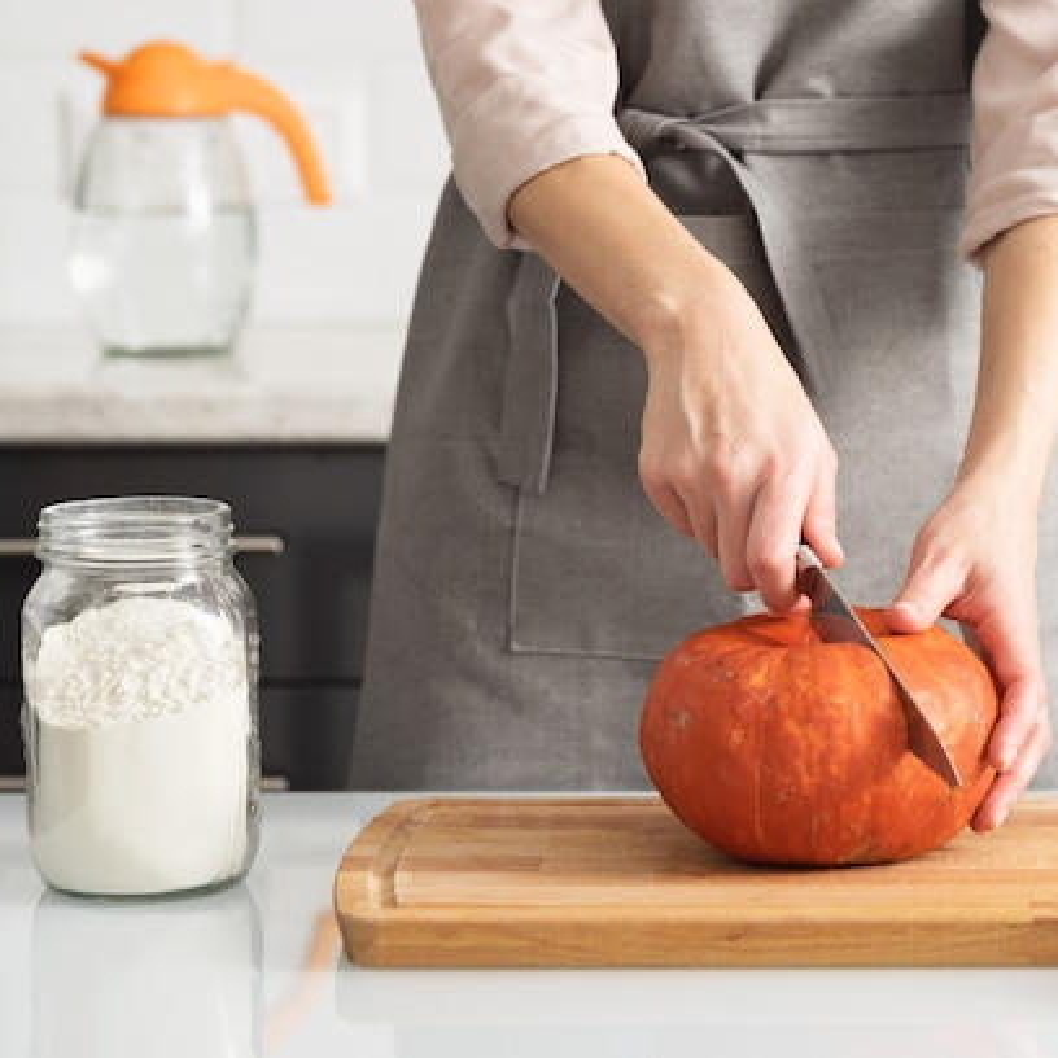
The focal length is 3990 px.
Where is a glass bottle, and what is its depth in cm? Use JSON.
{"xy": [138, 698], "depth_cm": 177.5}
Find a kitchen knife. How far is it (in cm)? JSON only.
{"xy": [859, 634], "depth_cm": 179.8}
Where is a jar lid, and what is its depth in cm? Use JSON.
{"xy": [206, 97], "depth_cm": 316.6}
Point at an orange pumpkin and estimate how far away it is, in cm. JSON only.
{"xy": [815, 740], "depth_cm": 177.7}
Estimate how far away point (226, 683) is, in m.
1.796
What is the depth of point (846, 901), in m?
1.736
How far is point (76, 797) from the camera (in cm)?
177.8
